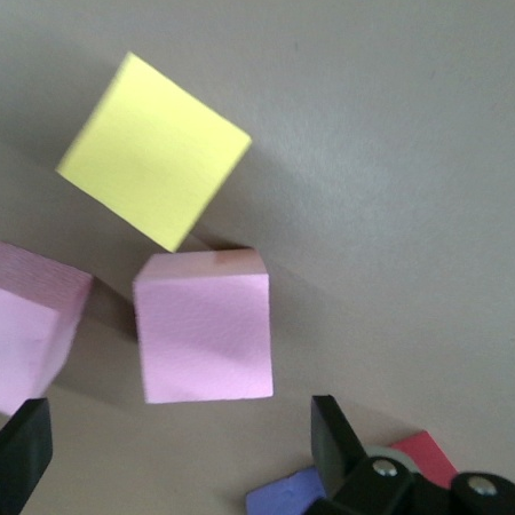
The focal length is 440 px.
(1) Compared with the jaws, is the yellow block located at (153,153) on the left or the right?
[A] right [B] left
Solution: [B]
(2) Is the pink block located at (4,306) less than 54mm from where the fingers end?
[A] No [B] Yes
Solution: [A]
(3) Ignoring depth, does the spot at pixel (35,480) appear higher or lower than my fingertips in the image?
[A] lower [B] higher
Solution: [A]
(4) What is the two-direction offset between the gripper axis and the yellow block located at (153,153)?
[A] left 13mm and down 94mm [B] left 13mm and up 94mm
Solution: [B]
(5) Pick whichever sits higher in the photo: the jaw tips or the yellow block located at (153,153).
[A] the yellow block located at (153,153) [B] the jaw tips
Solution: [A]
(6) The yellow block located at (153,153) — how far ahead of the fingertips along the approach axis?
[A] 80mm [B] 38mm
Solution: [B]
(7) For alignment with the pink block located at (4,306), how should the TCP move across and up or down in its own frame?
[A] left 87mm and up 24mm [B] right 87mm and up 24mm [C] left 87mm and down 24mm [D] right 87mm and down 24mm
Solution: [A]
